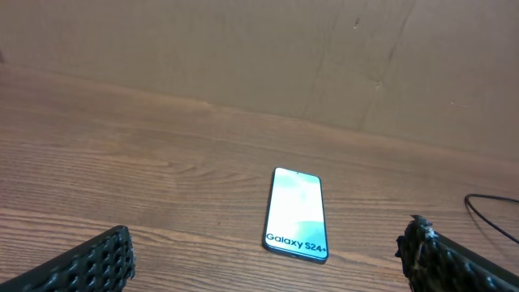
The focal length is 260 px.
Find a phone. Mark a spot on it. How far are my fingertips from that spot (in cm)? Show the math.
Where the fingertips would meet: at (257, 240), depth: about 9.5 cm
Phone: at (294, 234), depth: about 30.5 cm
Forward = object depth - fingertip depth = 30.5 - 9.5 = 21.0 cm
Right of the fingertips: about 4.1 cm
Down from the fingertips: about 6.7 cm
Straight-line distance = sqrt(forward^2 + right^2 + down^2) = sqrt(21.0^2 + 4.1^2 + 6.7^2) = 22.4 cm
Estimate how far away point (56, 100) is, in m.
0.472
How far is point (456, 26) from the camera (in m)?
0.530
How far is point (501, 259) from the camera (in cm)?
36.2
